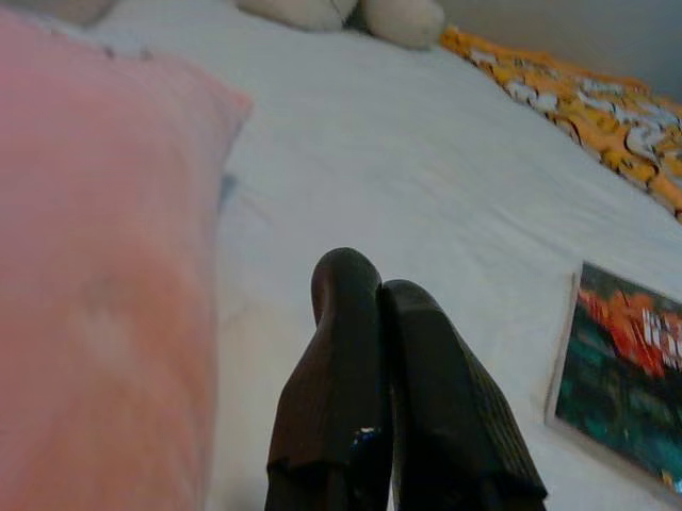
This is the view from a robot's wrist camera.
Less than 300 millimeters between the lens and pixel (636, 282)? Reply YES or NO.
NO

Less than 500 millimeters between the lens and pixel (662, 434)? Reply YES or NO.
YES

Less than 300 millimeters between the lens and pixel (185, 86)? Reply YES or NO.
YES

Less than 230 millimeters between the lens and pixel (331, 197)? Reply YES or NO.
NO

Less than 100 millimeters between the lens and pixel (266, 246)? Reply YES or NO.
NO

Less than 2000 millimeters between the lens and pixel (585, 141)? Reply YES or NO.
YES

